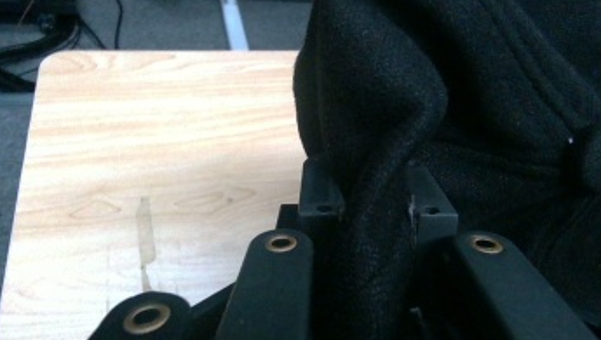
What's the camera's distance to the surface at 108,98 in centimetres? 35.3 cm
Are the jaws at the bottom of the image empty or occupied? Occupied
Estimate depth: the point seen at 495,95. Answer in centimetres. 10.1 cm
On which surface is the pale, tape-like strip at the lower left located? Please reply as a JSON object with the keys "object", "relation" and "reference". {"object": "pale tape-like strip", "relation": "on", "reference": "light wood-grain tabletop"}
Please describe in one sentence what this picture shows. A black robotic gripper is holding a piece of dark fabric over a light wood-grain tabletop, with a grey floor and some dark cables visible behind it.
